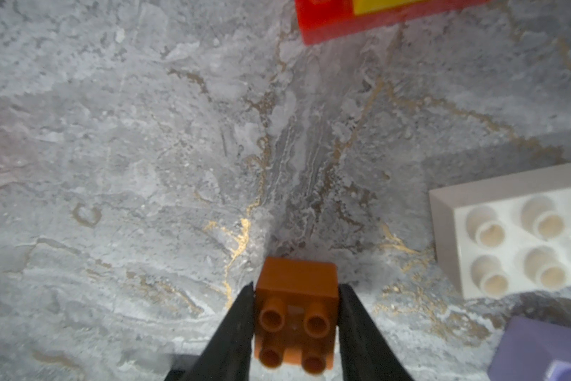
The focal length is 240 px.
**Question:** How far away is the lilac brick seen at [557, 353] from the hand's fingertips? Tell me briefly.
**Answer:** About 9.5 centimetres.

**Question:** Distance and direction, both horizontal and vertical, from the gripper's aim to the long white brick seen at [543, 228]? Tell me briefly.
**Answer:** 7.5 centimetres right and 3.9 centimetres up.

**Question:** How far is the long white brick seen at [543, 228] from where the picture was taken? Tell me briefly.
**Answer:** Its depth is about 7.3 centimetres.

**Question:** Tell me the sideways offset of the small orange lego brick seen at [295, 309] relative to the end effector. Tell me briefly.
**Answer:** 0.2 centimetres left or so.

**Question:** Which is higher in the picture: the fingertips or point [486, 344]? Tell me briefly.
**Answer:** In the picture, the fingertips appear higher than point [486, 344].

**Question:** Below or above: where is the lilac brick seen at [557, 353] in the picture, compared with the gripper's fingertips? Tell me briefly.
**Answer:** In the picture, the lilac brick seen at [557, 353] is below the gripper's fingertips.

